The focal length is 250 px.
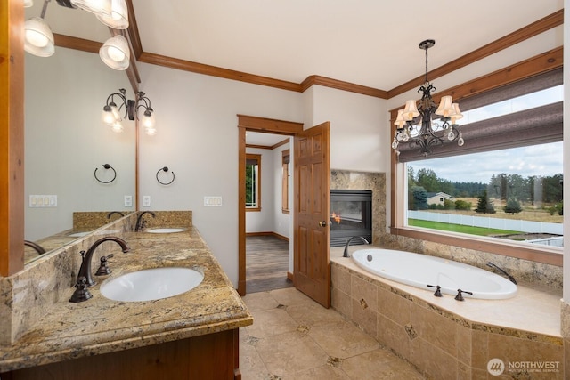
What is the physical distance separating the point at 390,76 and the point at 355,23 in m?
1.23

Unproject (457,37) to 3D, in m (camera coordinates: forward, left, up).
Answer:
(2.38, -1.62, 1.43)

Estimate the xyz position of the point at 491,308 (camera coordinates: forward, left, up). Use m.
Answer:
(1.67, -1.36, -0.78)

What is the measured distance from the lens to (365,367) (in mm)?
1848

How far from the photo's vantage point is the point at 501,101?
247 cm

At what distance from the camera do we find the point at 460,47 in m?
2.54

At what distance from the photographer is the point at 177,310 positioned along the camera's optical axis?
0.82 meters

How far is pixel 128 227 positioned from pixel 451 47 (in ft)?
11.6

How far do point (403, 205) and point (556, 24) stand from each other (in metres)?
2.22

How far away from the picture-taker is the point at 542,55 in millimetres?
2146

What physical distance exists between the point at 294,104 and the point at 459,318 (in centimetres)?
288

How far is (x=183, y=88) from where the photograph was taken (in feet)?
9.52

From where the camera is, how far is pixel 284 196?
6785 millimetres

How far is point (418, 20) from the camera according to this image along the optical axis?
2143 millimetres

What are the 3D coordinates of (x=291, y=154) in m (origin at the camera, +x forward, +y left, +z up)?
(3.74, -0.10, 0.52)

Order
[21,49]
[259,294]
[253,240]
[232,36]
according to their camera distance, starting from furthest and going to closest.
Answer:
[253,240]
[259,294]
[232,36]
[21,49]

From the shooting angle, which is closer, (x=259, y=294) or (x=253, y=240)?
(x=259, y=294)

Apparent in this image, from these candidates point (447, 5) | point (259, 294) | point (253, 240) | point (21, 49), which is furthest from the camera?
point (253, 240)

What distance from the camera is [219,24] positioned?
223cm

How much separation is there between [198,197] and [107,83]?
1.54 metres

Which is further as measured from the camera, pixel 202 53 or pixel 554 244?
pixel 202 53

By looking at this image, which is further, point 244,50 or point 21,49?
point 244,50

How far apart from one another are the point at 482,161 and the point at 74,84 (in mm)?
3438
